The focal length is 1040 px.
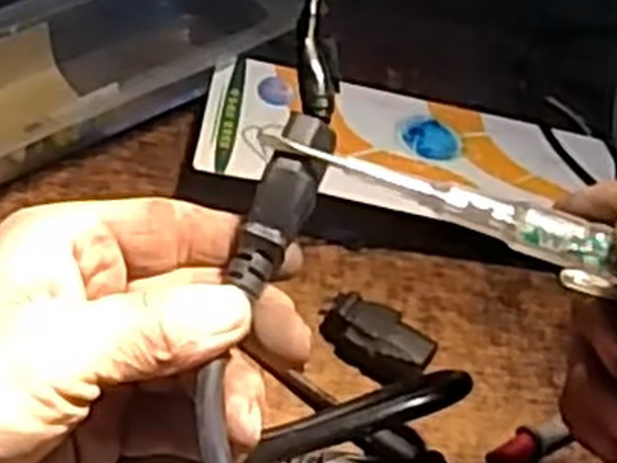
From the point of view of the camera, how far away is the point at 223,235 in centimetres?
32.6

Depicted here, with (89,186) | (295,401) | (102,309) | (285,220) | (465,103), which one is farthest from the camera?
(465,103)

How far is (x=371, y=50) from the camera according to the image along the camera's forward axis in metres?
0.561

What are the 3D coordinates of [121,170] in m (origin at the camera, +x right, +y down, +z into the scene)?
(-0.087, -0.028, 0.478)

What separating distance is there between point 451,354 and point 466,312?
26 millimetres

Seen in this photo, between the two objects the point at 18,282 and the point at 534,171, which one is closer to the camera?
the point at 18,282

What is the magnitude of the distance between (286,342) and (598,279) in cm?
9.0

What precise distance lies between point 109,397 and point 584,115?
0.317 metres

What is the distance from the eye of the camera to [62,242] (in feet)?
0.966

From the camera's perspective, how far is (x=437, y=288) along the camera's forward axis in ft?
1.485

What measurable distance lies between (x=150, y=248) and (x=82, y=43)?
246 mm

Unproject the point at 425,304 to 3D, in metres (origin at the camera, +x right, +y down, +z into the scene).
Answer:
(0.049, 0.031, 0.445)

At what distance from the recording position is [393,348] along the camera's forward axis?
0.409 metres

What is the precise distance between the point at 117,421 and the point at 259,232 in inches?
2.89

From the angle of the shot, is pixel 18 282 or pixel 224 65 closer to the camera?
pixel 18 282

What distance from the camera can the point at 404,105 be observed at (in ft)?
1.661

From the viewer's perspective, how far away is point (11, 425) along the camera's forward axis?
25.7 cm

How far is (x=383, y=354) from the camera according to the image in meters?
0.409

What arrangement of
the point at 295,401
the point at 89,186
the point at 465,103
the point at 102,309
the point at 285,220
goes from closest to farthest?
the point at 102,309, the point at 285,220, the point at 295,401, the point at 89,186, the point at 465,103

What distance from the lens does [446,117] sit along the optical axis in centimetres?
51.4

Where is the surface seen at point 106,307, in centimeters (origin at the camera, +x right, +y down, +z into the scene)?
(-5.5, 2.1, 28.0)

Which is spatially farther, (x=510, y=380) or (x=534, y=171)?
(x=534, y=171)

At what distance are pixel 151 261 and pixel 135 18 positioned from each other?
26.3 centimetres
